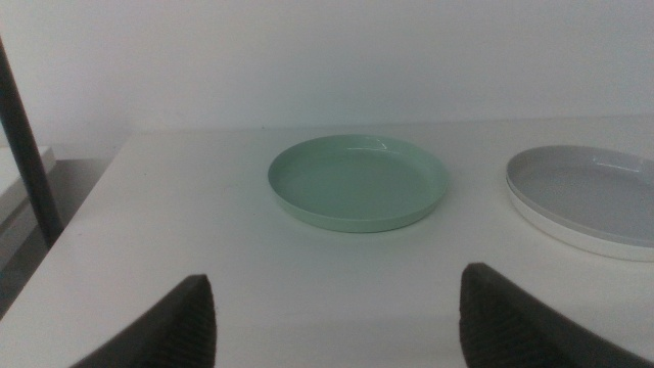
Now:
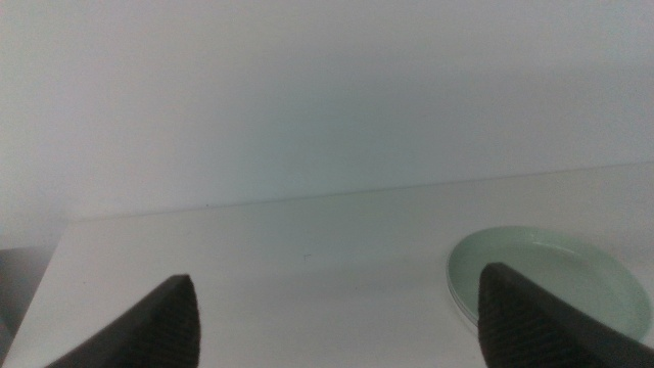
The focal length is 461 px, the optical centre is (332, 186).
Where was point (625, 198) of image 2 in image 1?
out of view
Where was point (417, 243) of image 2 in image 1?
[469, 162]
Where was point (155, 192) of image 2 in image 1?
[212, 110]
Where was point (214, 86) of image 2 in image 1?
out of view
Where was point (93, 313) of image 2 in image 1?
[150, 193]
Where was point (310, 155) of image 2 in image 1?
[363, 80]
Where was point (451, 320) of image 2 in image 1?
[505, 215]
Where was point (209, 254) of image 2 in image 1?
[261, 160]
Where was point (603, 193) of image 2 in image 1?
out of view
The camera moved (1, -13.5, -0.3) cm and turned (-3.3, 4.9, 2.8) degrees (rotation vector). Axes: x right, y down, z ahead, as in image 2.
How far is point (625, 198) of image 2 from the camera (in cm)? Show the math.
Match in image 1: out of view, so can't triangulate
Depth by eye: about 63.3 cm
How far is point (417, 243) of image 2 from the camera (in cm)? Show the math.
Match in image 1: (469, 162)
Lens distortion: small
Without the rotation = (469, 162) rotated by (3.3, -4.9, -2.8) degrees = (426, 130)
Disparity in y = 130 - 243 = -113 px
Pixels from centre = 130 - 186 = -56 px
Depth = (focal length * move down - pixels from centre * move ahead) / disparity = (461 * (-13.5) - (-56) * (-0.3)) / (-113) = (-6223.5 - 16.8) / (-113) = -6240.3 / (-113) = 55.2 cm
